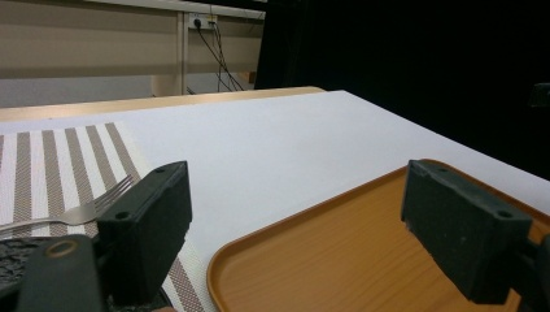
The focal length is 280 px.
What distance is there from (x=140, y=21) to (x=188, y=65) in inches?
12.96

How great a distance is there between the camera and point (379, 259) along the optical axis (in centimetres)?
25.1

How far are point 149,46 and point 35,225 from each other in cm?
138.5

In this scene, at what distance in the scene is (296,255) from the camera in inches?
9.39

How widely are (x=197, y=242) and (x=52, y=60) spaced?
1.334 meters

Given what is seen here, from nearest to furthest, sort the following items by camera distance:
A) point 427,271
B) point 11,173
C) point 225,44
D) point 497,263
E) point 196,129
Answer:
point 497,263, point 427,271, point 11,173, point 196,129, point 225,44

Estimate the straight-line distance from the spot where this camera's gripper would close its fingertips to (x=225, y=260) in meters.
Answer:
0.139

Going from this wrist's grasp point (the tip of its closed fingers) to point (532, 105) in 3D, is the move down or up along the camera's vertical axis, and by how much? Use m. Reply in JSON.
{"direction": "up", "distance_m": 0.064}

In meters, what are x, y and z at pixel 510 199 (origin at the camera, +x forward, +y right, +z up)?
(0.366, 0.309, -0.057)

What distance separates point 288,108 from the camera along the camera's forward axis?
0.550m

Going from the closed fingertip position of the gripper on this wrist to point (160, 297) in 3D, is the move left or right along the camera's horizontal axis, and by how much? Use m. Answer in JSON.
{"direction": "left", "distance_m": 0.079}

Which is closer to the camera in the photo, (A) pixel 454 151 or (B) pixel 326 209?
(B) pixel 326 209

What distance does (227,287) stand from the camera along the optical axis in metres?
0.202

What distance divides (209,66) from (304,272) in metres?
1.634

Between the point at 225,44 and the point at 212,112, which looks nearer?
the point at 212,112

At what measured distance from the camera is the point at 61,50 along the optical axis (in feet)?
3.792

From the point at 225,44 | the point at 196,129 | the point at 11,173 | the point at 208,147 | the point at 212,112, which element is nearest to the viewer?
the point at 11,173

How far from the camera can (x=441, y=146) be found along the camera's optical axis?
0.513 meters

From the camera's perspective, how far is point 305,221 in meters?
0.274

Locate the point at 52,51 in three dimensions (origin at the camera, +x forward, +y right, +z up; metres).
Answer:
(1.138, -0.906, 0.427)

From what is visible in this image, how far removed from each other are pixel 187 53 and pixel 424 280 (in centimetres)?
159.1

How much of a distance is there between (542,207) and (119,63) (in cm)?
154.5

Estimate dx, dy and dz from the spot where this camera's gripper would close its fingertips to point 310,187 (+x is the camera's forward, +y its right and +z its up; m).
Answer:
(0.220, 0.033, -0.030)

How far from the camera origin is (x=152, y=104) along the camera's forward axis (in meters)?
0.471

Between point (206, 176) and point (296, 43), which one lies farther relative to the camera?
point (296, 43)

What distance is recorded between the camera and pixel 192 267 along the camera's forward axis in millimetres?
217

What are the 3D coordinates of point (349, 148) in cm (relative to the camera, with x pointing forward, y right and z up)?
(44.0, 11.6, 1.2)
